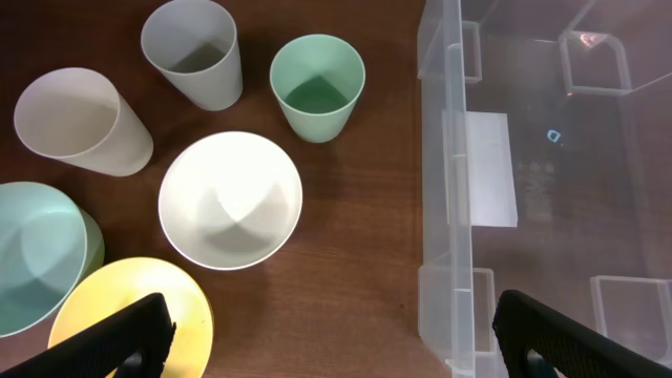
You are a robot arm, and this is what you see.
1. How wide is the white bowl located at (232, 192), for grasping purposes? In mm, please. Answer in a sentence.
From the image, the width of the white bowl located at (232, 192) is estimated at 120 millimetres.
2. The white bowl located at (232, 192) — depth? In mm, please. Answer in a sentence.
Seen from the camera, the white bowl located at (232, 192) lies at a depth of 332 millimetres.
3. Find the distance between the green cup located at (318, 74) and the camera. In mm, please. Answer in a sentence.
Along the camera's viewing axis, the green cup located at (318, 74) is 334 millimetres out.
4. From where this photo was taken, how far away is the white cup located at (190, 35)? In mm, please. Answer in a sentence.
The camera is separated from the white cup located at (190, 35) by 321 millimetres.
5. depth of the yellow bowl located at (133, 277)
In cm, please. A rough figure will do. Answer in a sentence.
The camera is separated from the yellow bowl located at (133, 277) by 29 centimetres.
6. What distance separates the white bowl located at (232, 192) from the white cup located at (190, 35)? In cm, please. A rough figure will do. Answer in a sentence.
The Euclidean distance from the white bowl located at (232, 192) to the white cup located at (190, 35) measures 15 centimetres.
